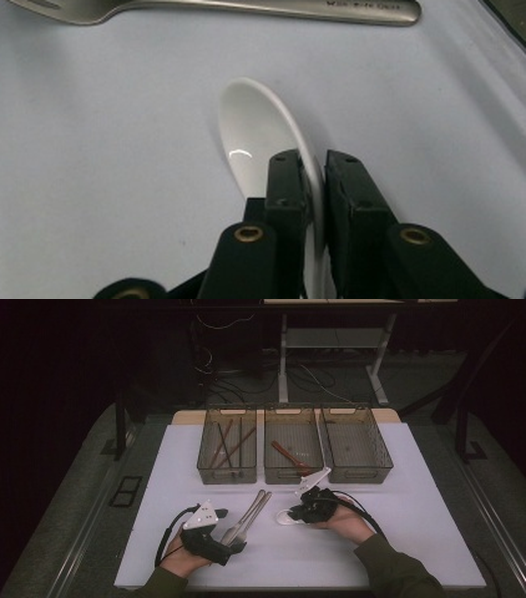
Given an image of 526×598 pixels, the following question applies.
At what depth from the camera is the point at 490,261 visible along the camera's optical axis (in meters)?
0.10

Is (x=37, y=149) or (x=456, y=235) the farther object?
(x=37, y=149)

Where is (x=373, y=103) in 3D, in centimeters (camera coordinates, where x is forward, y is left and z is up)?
(12.8, -4.1, 1.7)

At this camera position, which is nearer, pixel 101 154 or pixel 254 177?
pixel 254 177

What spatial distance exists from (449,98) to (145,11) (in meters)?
0.13

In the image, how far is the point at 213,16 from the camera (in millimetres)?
152

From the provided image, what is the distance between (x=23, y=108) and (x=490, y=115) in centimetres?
18.1

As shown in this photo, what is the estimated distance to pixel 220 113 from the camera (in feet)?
0.42

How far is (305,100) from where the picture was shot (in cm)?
13.2

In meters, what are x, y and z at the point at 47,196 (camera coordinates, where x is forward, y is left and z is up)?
(0.129, 0.079, -0.017)

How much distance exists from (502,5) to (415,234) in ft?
0.37

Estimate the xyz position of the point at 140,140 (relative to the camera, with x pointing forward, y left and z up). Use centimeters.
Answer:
(13.4, 4.6, 0.3)

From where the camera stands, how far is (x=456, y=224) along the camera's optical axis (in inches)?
4.31

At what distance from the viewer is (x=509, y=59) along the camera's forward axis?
0.13m

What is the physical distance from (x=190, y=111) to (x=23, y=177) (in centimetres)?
6.7

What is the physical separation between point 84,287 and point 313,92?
0.343ft

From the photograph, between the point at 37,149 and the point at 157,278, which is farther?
the point at 37,149

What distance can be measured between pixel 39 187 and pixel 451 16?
17.3 centimetres

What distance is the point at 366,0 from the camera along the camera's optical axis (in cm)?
14.1

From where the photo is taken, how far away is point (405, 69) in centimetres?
13.2

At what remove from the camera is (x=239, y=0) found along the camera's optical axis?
0.489 ft
